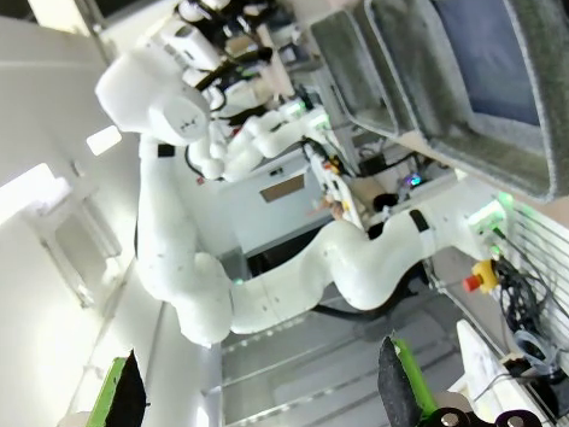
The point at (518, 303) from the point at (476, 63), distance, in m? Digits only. 0.64
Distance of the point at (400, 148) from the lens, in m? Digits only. 2.33
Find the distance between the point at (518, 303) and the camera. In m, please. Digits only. 0.90
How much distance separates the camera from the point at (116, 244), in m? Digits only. 3.30
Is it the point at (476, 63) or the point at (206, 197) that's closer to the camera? point at (476, 63)
